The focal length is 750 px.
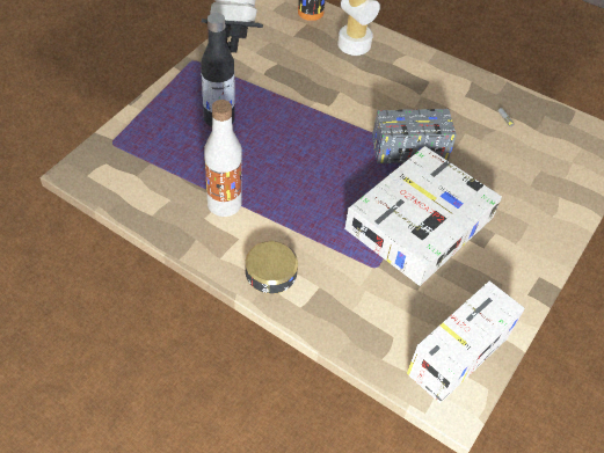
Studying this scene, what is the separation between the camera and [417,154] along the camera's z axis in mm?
1323

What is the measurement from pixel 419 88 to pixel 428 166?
0.900ft

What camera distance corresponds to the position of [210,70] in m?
1.305

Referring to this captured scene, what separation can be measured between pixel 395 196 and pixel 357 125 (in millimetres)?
239

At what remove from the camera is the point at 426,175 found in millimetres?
1294

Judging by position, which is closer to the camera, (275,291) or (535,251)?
(275,291)

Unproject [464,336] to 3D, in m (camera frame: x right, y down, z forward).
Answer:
(0.227, 0.155, 1.071)

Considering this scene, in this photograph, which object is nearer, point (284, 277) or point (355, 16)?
point (284, 277)

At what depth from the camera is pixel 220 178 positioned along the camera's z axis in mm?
1208

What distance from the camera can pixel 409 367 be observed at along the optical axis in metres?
1.114

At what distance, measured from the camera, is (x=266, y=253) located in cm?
120.5

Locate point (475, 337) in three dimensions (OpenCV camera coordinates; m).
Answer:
(0.243, 0.156, 1.072)

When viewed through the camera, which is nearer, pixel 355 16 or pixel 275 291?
pixel 275 291

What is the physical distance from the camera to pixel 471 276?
1.247 metres

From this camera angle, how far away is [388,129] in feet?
4.395

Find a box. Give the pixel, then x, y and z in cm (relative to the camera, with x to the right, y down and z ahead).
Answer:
(464, 341), at (22.6, 16.0, 106.7)

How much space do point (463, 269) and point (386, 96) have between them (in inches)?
16.56

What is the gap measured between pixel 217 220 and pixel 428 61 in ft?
1.962
